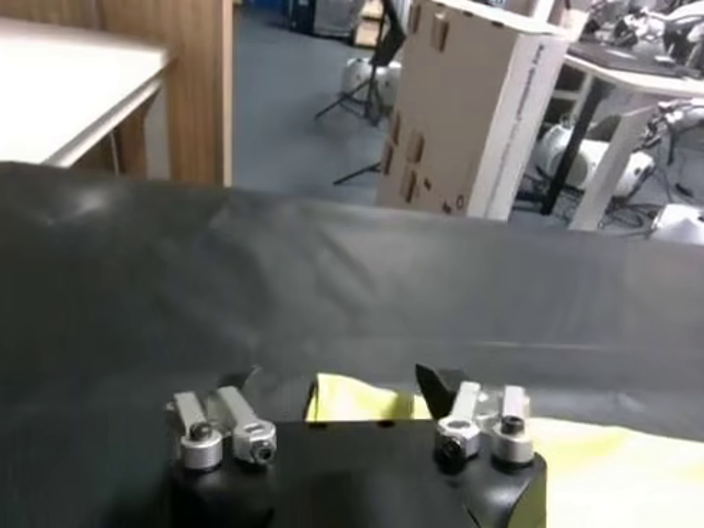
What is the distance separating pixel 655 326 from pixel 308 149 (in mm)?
2512

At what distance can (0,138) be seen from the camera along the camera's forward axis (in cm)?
42.4

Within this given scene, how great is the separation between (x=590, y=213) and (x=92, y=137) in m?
1.373

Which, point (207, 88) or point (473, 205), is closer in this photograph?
point (207, 88)

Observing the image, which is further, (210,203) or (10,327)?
(210,203)

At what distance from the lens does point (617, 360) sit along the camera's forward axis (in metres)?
0.288

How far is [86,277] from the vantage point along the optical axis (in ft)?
0.881

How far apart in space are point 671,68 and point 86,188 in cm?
148.0

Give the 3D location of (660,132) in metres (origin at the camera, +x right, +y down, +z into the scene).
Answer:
(1.189, -0.506, 1.884)

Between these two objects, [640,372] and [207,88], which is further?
[207,88]

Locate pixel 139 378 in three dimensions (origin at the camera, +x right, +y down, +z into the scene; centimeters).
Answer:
(-10.1, 5.4, 21.8)

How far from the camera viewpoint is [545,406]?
248 mm

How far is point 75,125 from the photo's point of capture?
49.4 cm

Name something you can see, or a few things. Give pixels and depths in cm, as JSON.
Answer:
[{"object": "T-shirt", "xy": [347, 402], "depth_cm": 24.1}]

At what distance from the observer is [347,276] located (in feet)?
1.024

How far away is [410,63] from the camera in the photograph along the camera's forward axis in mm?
1481

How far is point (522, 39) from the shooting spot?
91.0 cm

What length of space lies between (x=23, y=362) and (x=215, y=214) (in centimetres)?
16.8
